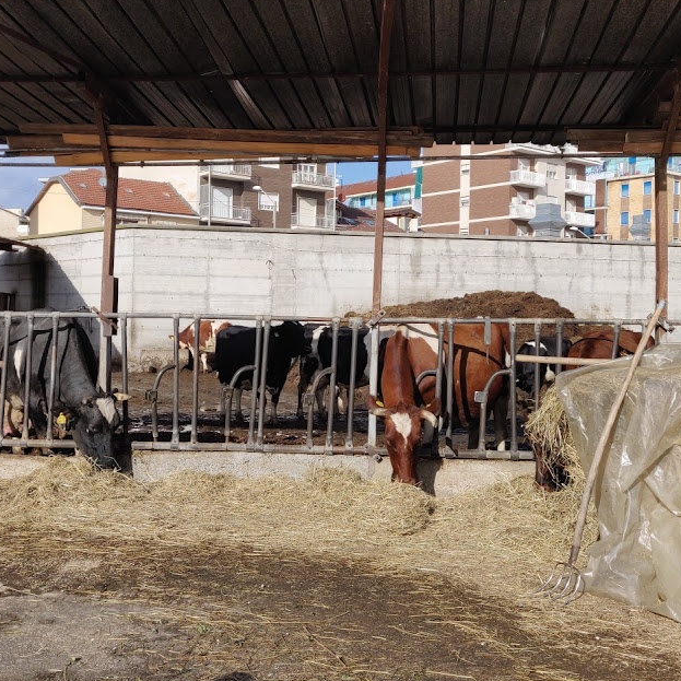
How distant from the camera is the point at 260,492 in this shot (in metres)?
7.19

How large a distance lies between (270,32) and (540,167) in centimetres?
6492

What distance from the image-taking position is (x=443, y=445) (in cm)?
759

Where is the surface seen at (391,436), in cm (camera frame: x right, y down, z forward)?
(42, 79, 701)

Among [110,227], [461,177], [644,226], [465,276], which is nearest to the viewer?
[110,227]

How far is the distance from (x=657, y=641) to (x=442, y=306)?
50.1 ft

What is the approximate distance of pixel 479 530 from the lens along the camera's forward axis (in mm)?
6434

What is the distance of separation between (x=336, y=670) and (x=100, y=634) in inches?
49.9

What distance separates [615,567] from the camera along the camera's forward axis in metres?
5.07

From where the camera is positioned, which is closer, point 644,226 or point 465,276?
point 465,276

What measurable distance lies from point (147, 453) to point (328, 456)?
163 cm

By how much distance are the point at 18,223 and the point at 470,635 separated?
159ft

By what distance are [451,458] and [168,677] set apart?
3952 mm

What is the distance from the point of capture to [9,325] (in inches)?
306

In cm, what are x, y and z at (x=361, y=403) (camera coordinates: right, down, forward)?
(35, 108, 1452)

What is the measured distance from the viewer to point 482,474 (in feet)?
24.1

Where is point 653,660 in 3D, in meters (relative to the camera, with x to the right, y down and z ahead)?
(1.53, 1.57, 4.23)

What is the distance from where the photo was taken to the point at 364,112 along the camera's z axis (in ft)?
28.5

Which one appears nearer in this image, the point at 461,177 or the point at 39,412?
the point at 39,412

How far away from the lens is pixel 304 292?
2029 cm

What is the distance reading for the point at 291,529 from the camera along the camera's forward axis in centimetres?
645

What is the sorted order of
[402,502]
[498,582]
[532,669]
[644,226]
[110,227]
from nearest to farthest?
[532,669], [498,582], [402,502], [110,227], [644,226]
